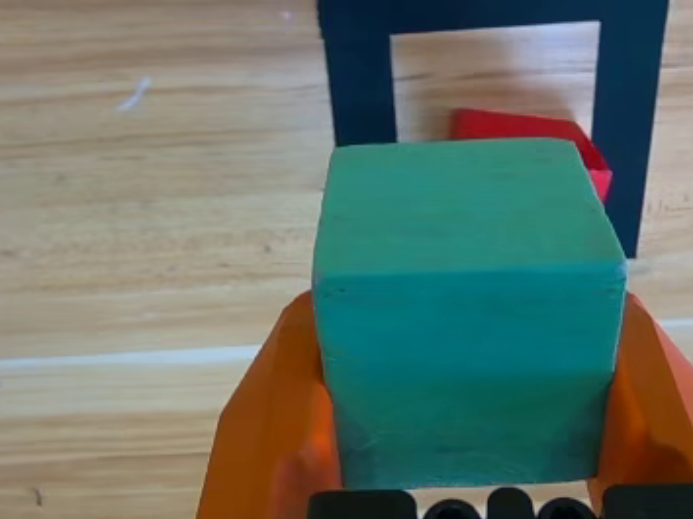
1. How far away does the green cube near (468, 302) sit from the point where this was shot?
a) 103.7 cm b) 10.3 cm c) 22.3 cm d) 48.1 cm
b
2. To pick up the green cube near (468, 302), how wide is it across?
a) 8.8 cm b) 4.1 cm c) 1.9 cm d) 0.9 cm
b
